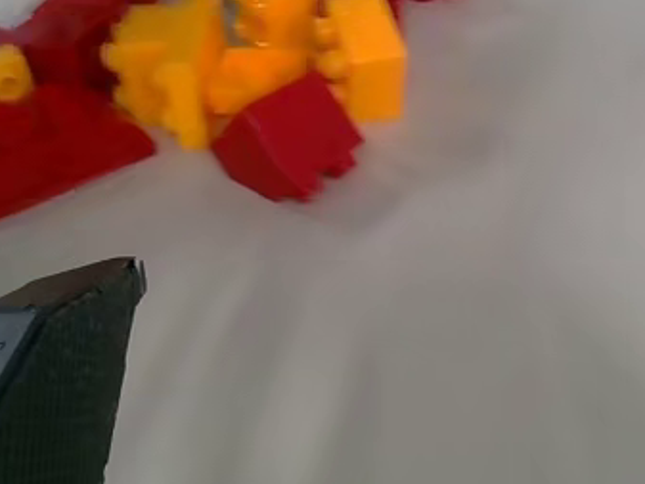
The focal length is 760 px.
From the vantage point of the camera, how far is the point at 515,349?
17.6 cm

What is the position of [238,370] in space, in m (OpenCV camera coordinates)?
(-0.020, 0.030, 0.179)

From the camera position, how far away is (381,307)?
19.1 centimetres

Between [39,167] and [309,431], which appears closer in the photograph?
[309,431]

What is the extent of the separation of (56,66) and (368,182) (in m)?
0.110

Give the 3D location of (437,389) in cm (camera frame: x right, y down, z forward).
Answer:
(2.6, 3.3, 17.0)

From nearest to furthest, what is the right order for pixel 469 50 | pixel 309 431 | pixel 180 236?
pixel 309 431 < pixel 180 236 < pixel 469 50

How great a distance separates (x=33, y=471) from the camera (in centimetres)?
7.0

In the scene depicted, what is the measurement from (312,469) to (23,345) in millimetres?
97

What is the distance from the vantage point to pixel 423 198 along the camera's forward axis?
0.737 feet

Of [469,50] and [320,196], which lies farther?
[469,50]

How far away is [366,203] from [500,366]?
7.1 centimetres

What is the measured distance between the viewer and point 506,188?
0.225m

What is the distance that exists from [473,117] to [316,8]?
69 mm

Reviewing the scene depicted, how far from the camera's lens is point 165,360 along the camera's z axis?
18.3 cm

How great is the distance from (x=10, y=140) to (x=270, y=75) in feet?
0.275

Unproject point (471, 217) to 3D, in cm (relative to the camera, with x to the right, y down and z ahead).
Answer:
(4.3, -0.7, 21.6)

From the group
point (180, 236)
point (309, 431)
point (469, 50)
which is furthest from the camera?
point (469, 50)

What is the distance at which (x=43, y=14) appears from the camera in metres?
0.263

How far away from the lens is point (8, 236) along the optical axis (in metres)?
0.225

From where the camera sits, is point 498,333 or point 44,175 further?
point 44,175

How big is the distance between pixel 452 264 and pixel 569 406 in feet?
0.172

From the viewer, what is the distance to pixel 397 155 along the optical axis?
0.242 meters
